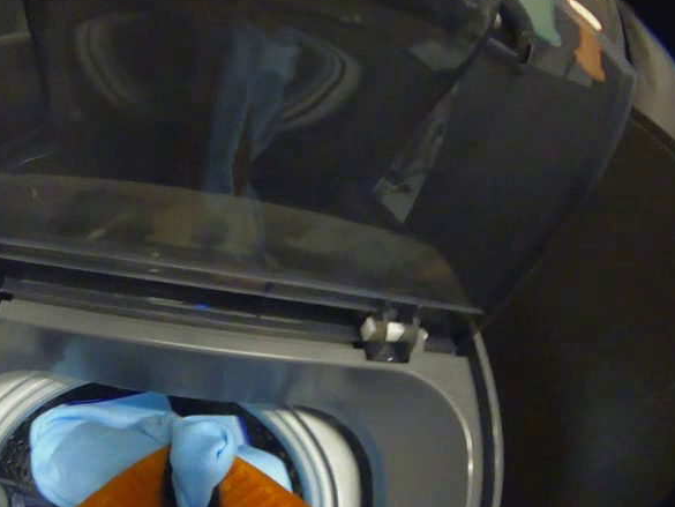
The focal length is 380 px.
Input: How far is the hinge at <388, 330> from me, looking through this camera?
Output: approx. 20 cm
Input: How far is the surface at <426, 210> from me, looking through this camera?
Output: approx. 16 cm
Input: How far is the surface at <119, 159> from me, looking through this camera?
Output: approx. 12 cm
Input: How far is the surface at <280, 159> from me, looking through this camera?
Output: approx. 13 cm
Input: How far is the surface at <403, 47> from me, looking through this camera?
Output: approx. 10 cm
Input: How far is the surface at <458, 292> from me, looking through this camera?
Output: approx. 21 cm
